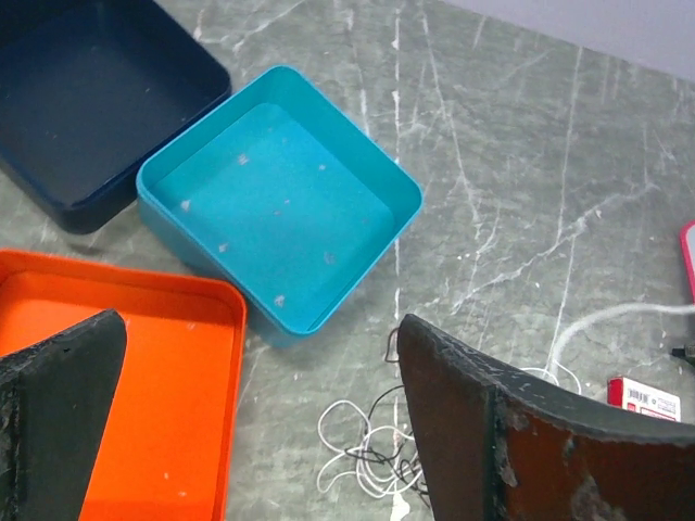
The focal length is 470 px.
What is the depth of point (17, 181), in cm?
35.9
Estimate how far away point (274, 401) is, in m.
0.382
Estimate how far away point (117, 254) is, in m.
0.386
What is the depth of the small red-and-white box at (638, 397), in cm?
46.4
